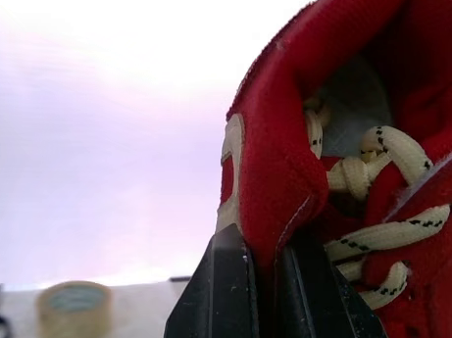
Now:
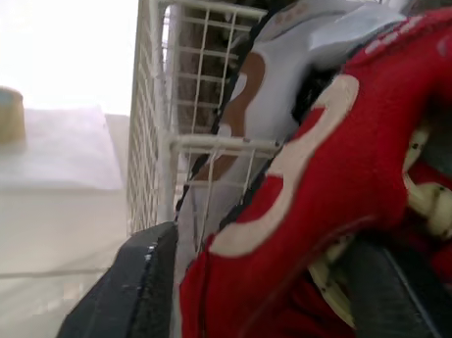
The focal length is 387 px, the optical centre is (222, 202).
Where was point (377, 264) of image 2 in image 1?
on the gripper
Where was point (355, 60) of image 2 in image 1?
on the gripper
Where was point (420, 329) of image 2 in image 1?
on the gripper
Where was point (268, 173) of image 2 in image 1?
on the gripper
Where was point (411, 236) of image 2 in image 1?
on the gripper
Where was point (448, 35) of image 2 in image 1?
on the gripper
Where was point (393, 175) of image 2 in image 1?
on the gripper
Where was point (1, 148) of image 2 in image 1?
out of view
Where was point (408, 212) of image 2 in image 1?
on the gripper
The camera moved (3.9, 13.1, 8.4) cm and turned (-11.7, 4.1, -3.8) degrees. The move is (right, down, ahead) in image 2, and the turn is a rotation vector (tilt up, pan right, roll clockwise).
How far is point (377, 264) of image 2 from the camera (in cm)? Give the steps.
In image 1: it moves with the camera, so can't triangulate
Estimated depth ≈ 7.7 cm
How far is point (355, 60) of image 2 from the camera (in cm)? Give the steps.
In image 1: it moves with the camera, so can't triangulate
Estimated depth ≈ 10.0 cm
